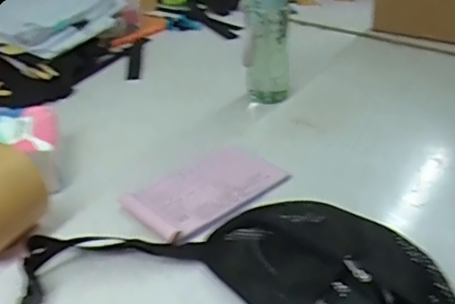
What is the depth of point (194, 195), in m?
0.629
